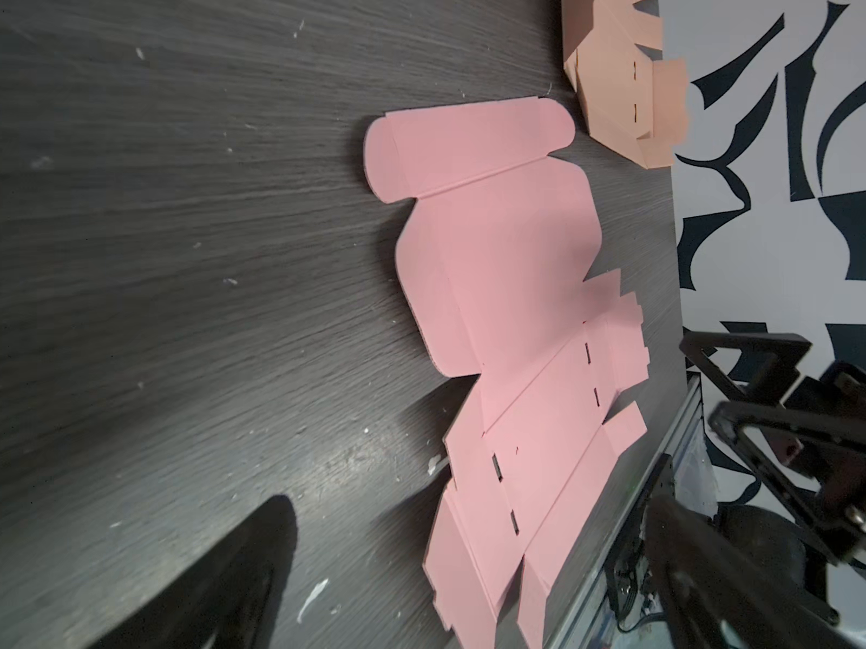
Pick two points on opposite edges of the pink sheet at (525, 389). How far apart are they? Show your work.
Physical span ≈ 32.9 cm
Edges: (483, 103), (553, 580)
Span in the image = √((553 - 483)² + (580 - 103)²) = 482 px
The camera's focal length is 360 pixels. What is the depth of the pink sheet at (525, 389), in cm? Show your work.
Distance from the camera = focal length × physical span / span in the image = 360 × 32.9 / 482 = 24.6 cm
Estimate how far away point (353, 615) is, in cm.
16.6
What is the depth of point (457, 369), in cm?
19.7
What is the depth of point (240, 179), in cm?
13.4
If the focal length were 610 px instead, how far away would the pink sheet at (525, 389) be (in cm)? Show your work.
Distance from the camera = focal length × physical span / span in the image = 610 × 32.9 / 482 = 41.6 cm
